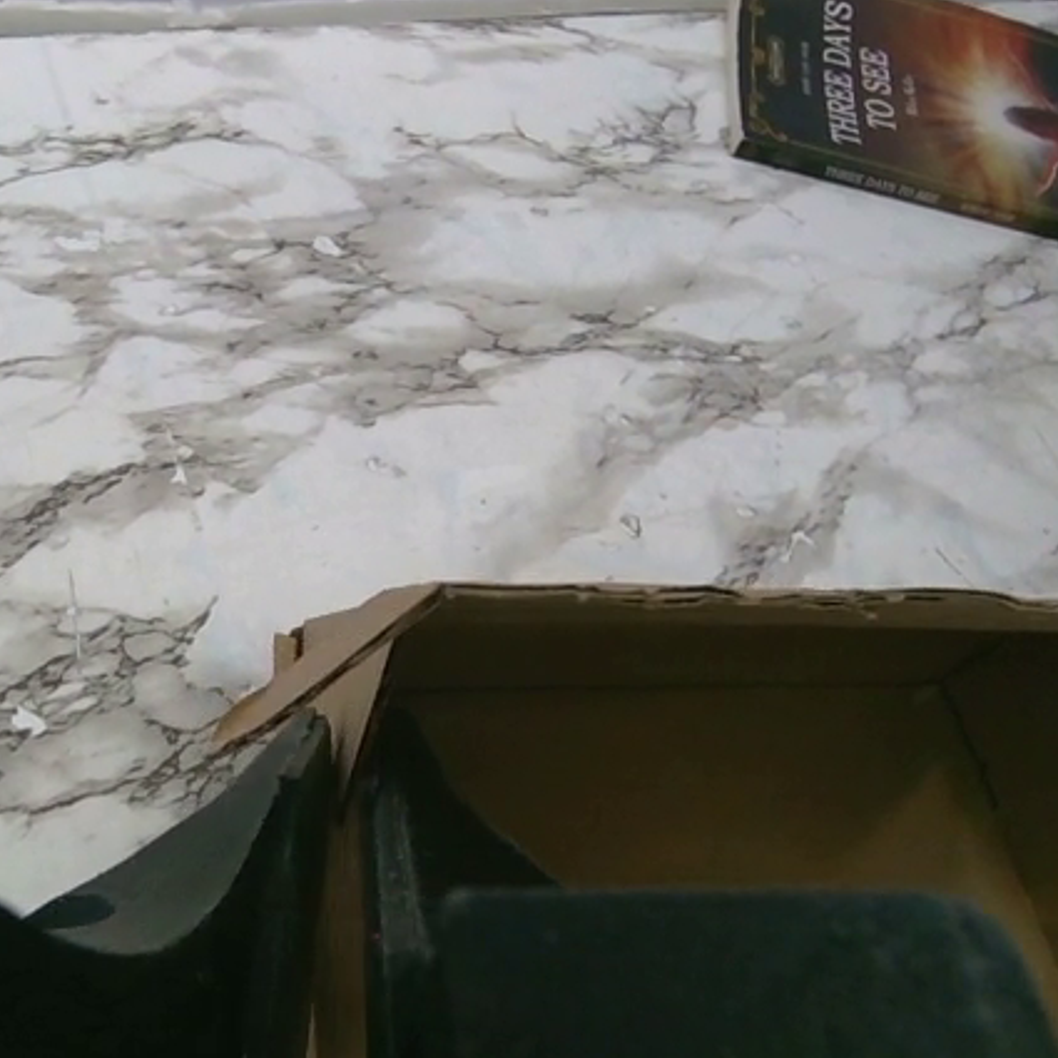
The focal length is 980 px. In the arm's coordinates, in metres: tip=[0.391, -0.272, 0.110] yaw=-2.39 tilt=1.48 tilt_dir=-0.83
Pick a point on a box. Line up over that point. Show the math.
Box: pixel (653, 738)
Going straight down, the gripper lands at: (302, 916)
Error right in the image ≈ 0.089 m
Error up in the image ≈ 0.047 m
Image right, in the arm's axes = (cos(yaw), sin(yaw)) = (cos(-2.39), sin(-2.39)) = (-0.731, -0.683)
Image up, in the arm's axes = (-sin(yaw), cos(yaw)) = (0.683, -0.731)
Move = error right × image right + error up × image up = 0.089 × (-0.731, -0.683) + 0.047 × (0.683, -0.731) = (-0.033, -0.095) m
Target = tip + move = (0.391, -0.272) + (-0.033, -0.095) = (0.358, -0.367) m
Length of the move = √((-0.033)² + (-0.095)²) = 0.101 m
Lined up before moving (within 0.02 m)? 0.101 ≥ 0.02, so no
